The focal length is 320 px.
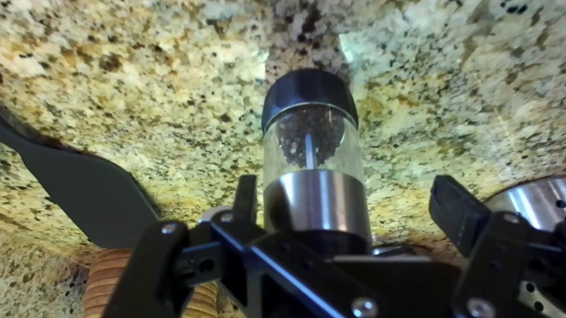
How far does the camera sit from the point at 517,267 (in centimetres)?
8.5

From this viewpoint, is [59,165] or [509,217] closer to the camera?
[509,217]

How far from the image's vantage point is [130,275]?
0.09m

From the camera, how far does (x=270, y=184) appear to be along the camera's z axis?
0.17m

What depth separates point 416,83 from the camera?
0.21 m

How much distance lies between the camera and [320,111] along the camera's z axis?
7.04 inches

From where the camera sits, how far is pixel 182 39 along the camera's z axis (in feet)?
0.62

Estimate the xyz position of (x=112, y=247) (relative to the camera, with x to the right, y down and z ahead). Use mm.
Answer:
(-196, 99, 368)

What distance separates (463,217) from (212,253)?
100mm

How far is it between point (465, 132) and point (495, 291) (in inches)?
8.25

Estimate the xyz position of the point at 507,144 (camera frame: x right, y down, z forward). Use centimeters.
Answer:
(18.2, -1.3, 26.5)

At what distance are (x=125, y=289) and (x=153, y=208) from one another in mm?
289

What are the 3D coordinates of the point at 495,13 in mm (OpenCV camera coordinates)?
(114, -80, 176)

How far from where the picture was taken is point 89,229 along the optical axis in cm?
34.9

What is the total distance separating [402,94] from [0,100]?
0.28 m

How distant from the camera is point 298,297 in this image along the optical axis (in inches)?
3.12

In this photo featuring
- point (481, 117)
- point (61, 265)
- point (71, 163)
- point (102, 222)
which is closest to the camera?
point (481, 117)

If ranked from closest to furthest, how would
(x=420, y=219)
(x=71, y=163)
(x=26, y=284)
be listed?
(x=71, y=163) < (x=420, y=219) < (x=26, y=284)

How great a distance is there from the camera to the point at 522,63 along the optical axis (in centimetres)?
20.2

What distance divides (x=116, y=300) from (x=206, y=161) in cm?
21.0

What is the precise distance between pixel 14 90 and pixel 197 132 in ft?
0.40

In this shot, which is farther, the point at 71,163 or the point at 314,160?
the point at 71,163
